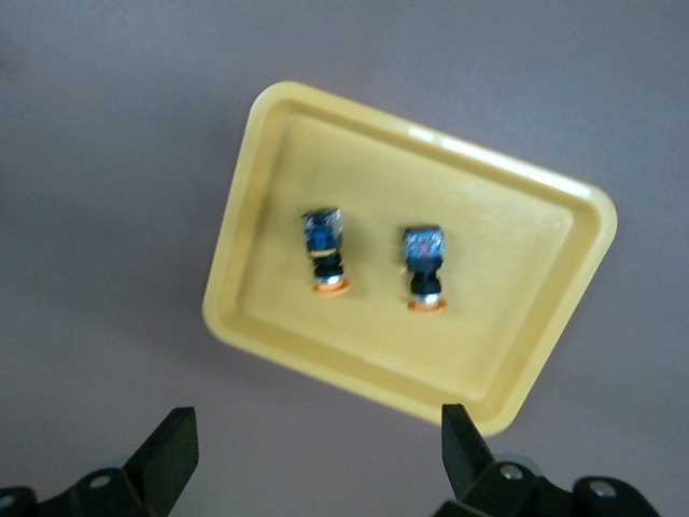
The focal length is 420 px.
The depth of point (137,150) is 16.6 inches.
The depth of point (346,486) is 19.3 inches.
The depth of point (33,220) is 18.2 inches.
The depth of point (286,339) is 17.4 inches.
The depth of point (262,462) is 19.7 inches.
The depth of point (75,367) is 20.0 inches.
